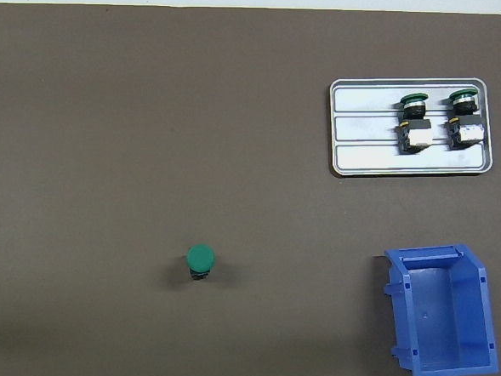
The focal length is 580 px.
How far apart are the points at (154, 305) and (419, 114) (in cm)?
48.0
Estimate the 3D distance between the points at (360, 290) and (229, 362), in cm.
21.9
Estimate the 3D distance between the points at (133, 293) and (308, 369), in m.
0.277
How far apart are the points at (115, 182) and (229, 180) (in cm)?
17.0
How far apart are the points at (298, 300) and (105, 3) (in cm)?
53.4
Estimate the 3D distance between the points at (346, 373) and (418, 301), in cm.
14.7
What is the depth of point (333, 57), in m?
0.885
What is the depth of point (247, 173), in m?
0.873
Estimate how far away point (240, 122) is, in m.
0.879
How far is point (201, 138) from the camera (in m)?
0.876
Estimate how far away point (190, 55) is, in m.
0.885
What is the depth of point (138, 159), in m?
0.871
